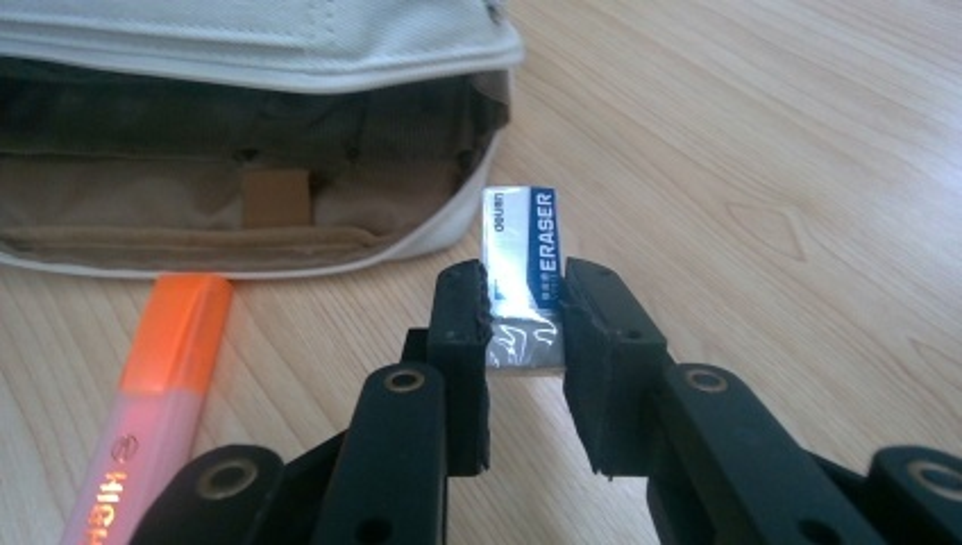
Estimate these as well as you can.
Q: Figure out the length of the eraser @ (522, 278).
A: approximately 3.5 cm
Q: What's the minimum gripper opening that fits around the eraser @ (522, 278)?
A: approximately 1.4 cm
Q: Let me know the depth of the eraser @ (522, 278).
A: approximately 9.2 cm
